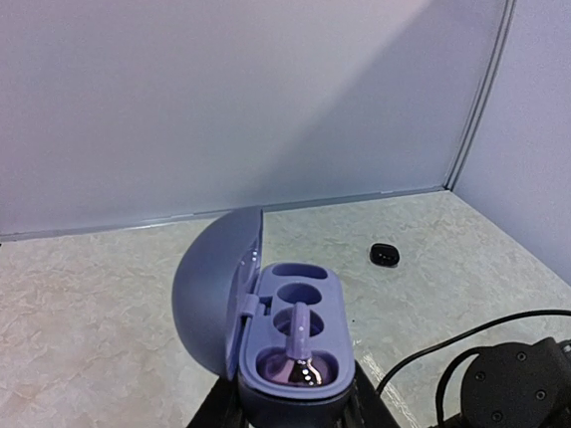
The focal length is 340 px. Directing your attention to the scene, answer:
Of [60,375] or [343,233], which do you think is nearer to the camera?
[60,375]

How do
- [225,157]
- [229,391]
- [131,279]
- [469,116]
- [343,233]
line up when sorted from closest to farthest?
[229,391]
[131,279]
[225,157]
[343,233]
[469,116]

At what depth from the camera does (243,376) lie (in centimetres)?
6.8

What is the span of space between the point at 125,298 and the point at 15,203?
10.71 inches

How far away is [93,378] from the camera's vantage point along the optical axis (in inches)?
12.38

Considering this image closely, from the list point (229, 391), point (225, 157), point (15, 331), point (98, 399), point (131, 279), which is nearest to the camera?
point (229, 391)

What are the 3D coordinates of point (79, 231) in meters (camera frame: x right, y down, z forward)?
(-0.358, 0.033, 0.515)

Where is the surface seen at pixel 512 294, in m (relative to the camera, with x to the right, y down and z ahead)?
(0.456, 0.166, 0.566)

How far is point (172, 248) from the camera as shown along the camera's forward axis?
531 mm

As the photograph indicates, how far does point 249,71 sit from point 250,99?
5.0 centimetres

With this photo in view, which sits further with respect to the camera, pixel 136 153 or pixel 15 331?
pixel 136 153

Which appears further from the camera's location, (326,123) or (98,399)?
(326,123)

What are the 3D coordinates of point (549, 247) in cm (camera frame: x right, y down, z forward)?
(70.6, 9.7, 71.7)

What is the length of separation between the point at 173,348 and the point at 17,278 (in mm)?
273

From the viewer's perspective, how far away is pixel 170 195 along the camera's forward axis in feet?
1.94

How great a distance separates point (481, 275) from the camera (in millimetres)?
608

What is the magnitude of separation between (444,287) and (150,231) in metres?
0.53

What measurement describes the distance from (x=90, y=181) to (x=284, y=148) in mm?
364

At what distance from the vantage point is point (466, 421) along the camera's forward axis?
143 mm

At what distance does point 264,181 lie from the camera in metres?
0.67

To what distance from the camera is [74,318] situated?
37.3 centimetres

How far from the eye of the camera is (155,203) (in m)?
0.59

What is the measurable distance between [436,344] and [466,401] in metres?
0.34
